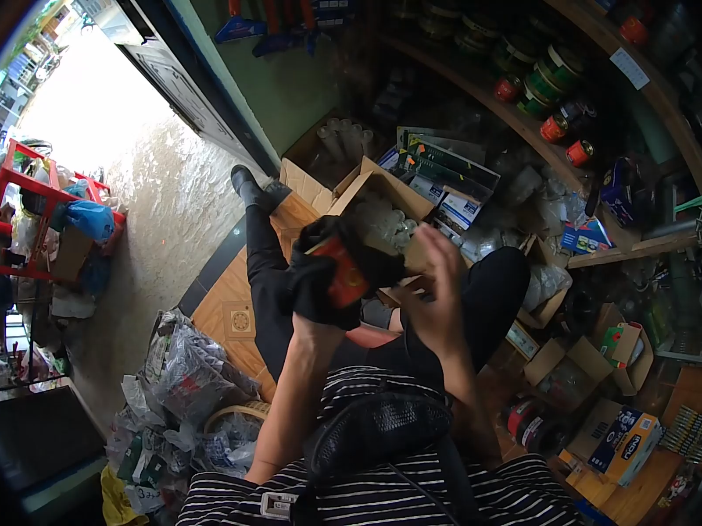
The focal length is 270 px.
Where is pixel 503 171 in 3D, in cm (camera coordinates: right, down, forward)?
(52.2, -32.2, 78.5)

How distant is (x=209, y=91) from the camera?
53.5 centimetres

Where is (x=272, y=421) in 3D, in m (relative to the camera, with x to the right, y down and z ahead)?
(-0.109, 0.214, 0.310)

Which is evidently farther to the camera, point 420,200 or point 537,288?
point 537,288

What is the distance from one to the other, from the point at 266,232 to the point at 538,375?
1145 millimetres

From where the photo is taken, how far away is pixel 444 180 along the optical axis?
0.704 m

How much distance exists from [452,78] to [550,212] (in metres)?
0.603

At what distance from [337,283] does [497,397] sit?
1.145m

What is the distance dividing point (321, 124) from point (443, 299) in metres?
0.846

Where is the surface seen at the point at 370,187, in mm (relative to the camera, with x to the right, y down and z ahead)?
(64, -247, 856)

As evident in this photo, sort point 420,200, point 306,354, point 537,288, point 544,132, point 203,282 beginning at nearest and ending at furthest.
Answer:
point 306,354, point 544,132, point 420,200, point 537,288, point 203,282

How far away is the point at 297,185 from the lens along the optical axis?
916 mm

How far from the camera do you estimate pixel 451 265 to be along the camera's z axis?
29.3cm

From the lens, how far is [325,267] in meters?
0.256

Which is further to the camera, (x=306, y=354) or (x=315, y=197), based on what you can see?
(x=315, y=197)

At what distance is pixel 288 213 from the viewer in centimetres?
112.5

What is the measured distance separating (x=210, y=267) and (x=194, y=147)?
2.329 ft

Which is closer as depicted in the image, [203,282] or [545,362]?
[545,362]

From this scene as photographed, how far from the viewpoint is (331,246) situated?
26.4cm

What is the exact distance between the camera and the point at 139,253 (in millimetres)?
1127

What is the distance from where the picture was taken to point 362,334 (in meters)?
0.586

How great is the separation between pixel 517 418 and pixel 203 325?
1.403 meters

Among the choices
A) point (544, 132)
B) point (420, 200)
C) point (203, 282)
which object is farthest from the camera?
point (203, 282)
